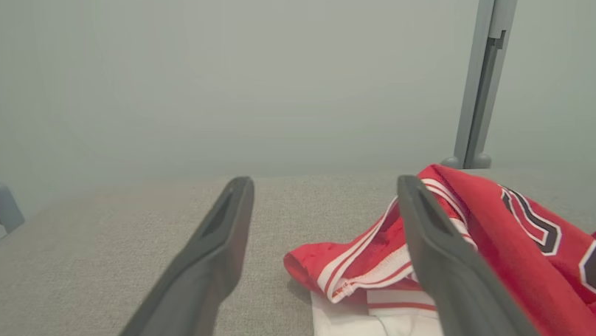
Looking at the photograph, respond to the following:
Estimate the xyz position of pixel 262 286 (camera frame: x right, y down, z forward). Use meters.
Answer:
(-0.028, 0.098, 0.305)

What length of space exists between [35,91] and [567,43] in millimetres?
1027

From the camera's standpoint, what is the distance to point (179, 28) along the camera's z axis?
2.142 feet

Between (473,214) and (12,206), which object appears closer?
(473,214)

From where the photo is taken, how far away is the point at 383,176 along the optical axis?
47.2cm

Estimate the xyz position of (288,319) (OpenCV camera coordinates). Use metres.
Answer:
(-0.007, 0.114, 0.274)

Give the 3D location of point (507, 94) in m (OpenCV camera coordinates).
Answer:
(0.439, -0.153, 0.716)

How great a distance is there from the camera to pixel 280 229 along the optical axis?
375mm

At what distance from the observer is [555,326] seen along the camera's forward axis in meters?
0.18

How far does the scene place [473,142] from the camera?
77.5 cm

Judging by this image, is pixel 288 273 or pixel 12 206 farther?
pixel 12 206

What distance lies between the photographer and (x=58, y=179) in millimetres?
795

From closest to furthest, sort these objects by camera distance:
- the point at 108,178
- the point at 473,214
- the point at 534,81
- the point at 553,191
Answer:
the point at 473,214 → the point at 553,191 → the point at 534,81 → the point at 108,178

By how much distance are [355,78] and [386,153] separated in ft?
0.60

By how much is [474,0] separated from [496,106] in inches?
8.96

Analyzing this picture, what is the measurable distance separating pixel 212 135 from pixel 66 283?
1.470 ft

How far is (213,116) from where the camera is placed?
73.1 cm

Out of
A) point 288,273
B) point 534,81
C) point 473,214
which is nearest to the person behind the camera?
point 473,214

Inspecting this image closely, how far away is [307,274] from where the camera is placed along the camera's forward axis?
0.27m

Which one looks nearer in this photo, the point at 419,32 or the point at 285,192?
the point at 285,192

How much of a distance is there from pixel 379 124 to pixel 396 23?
0.655ft

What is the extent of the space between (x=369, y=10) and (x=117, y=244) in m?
0.54

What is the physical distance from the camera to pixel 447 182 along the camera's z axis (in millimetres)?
268
